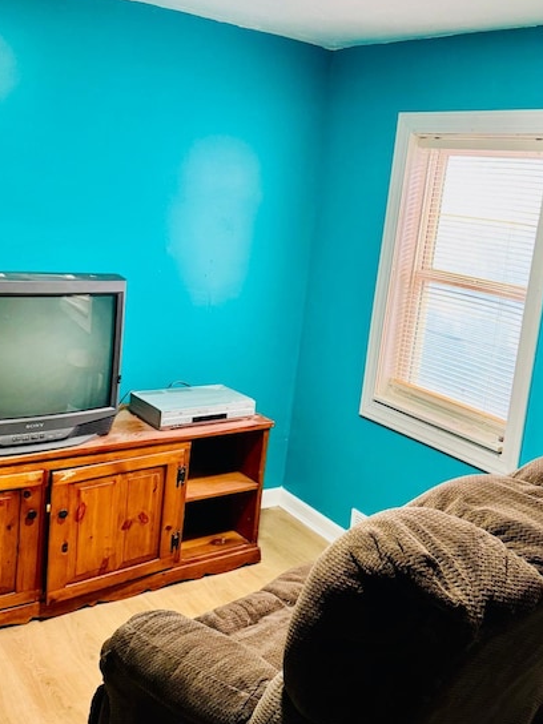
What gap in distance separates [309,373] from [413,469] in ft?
2.76

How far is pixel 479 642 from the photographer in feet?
3.92

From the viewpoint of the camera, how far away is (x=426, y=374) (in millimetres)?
3372

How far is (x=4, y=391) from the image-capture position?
2713mm

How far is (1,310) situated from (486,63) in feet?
6.76

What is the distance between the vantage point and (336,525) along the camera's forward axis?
12.3 feet

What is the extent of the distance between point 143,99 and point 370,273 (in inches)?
49.9

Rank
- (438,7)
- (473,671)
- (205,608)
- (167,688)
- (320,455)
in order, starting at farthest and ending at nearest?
(320,455) → (205,608) → (438,7) → (167,688) → (473,671)

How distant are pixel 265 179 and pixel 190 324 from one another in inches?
30.8

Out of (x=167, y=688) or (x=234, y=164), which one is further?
(x=234, y=164)

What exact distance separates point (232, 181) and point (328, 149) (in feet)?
1.82

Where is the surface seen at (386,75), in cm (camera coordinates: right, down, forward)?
(52, -131, 333)

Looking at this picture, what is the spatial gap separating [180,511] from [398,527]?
207cm

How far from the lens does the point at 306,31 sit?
3.27 metres

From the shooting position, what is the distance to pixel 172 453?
3.04 metres

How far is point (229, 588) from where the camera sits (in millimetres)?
3217

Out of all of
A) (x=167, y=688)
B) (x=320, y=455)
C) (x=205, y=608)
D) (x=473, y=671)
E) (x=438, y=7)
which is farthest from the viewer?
(x=320, y=455)

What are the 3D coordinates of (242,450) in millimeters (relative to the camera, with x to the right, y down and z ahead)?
(-126, 398, 3463)

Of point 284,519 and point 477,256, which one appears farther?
point 284,519

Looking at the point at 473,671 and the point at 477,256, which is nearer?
the point at 473,671

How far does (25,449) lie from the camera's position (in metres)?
2.73

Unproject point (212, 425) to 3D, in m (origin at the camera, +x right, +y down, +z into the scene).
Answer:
(-0.24, 0.26, 3.21)

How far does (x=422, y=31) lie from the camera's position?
3.00m
